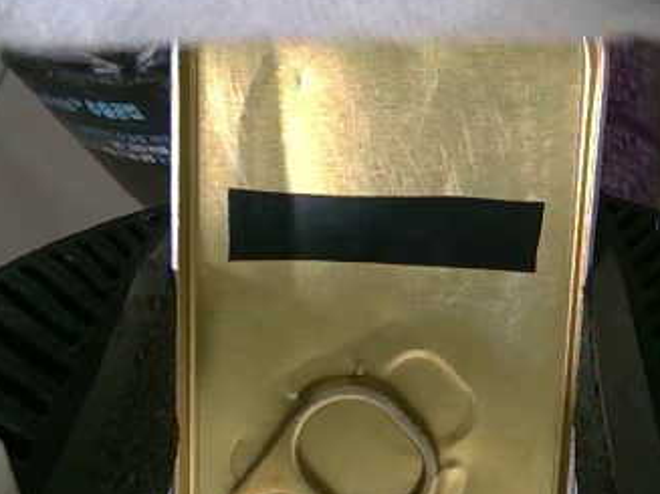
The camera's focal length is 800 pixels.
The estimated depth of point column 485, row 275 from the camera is 104 mm.
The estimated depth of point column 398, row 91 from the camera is 100 mm.
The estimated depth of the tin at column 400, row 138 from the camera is 101 mm.
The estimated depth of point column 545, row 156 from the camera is 100 mm.
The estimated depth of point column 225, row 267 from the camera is 108 mm.
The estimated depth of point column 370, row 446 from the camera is 109 mm.
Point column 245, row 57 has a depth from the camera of 101 mm.
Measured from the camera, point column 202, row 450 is 113 mm away.
